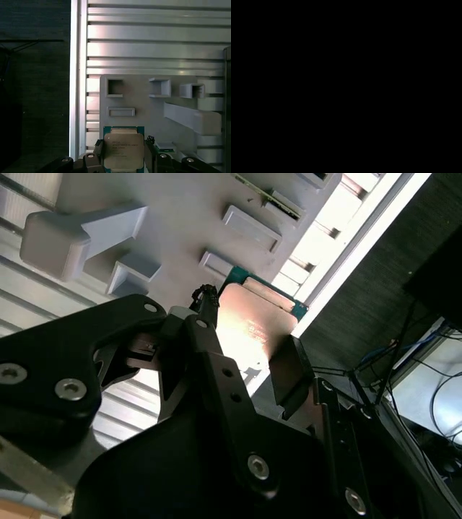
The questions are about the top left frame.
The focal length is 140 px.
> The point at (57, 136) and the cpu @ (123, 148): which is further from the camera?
the point at (57, 136)
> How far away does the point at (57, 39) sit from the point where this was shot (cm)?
115.3 cm
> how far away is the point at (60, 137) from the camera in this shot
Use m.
1.142 m
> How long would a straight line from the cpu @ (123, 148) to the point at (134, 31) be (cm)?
25.8 cm
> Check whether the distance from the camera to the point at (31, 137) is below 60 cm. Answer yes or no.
no
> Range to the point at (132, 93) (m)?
0.314 m
